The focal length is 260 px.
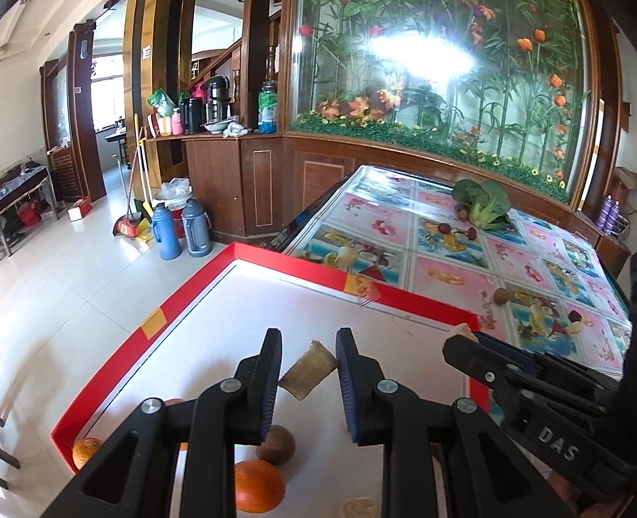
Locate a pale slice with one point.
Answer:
(359, 511)

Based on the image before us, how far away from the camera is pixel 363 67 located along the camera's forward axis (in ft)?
3.569

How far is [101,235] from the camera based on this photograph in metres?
1.686

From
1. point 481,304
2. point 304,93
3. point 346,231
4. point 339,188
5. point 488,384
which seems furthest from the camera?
point 304,93

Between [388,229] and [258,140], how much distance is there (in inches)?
45.80

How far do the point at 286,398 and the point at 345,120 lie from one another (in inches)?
54.06

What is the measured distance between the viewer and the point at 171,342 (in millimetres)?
186

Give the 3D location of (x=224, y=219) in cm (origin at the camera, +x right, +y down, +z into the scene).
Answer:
(-58.2, -25.2, 155.6)

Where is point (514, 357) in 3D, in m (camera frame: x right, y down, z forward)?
(0.118, 0.057, 0.117)

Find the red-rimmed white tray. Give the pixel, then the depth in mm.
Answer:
[348, 283], 244 mm

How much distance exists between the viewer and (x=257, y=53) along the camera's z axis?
116.0 cm

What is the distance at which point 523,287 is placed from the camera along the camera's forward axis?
311 millimetres

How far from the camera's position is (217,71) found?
1.466 metres

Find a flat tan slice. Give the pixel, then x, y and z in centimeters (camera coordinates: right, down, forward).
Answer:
[308,370], at (-0.4, 4.6, 10.3)

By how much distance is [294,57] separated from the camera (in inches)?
44.27

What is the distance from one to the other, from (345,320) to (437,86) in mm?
1362

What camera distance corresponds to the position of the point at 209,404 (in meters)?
0.066

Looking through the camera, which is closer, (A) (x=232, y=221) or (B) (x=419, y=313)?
(B) (x=419, y=313)

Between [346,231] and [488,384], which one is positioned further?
[346,231]

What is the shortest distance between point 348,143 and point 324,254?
1.106m

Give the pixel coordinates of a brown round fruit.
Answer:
(276, 445)
